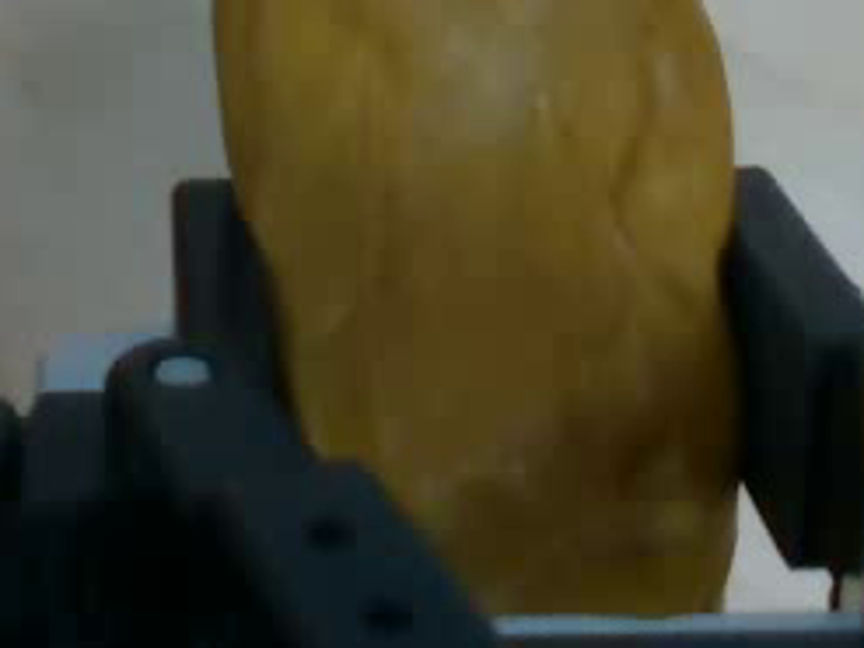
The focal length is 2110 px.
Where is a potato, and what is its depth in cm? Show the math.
Pixel: (484, 197)
Edge pixels: (239, 199), (732, 199)
Apparent span = 732 − 239 = 493 px
Physical span ≈ 4.1 cm
Depth = focal length × physical span / apparent span = 2110 × 4.1 / 493 = 17.5 cm
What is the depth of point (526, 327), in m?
0.172
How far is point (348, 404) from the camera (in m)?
0.175
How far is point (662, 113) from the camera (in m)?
0.177
